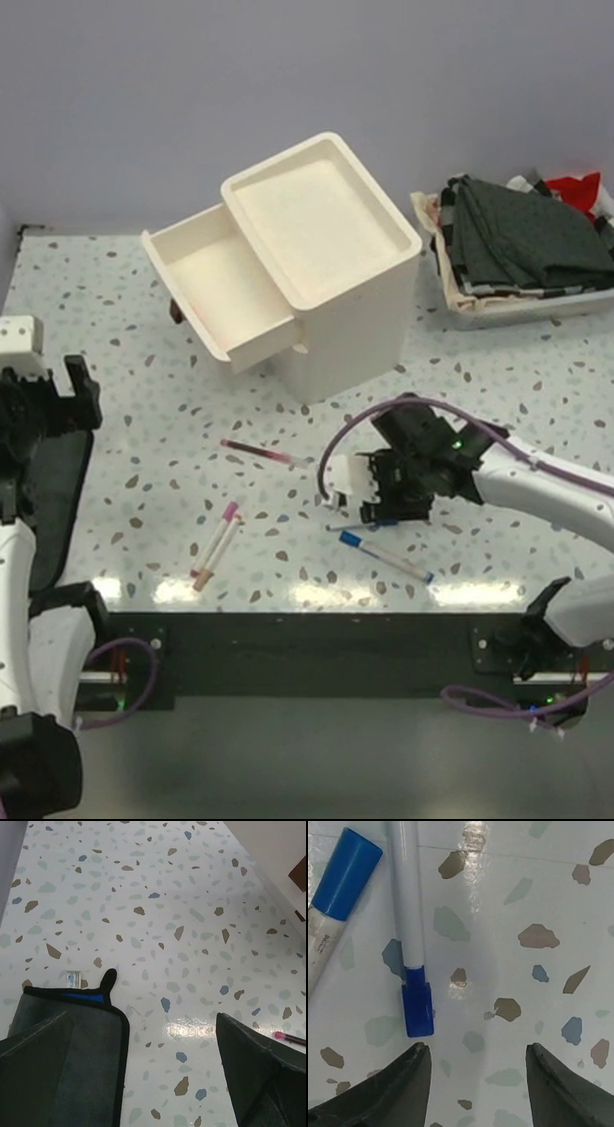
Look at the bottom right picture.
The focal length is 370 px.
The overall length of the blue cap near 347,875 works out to 3 centimeters.
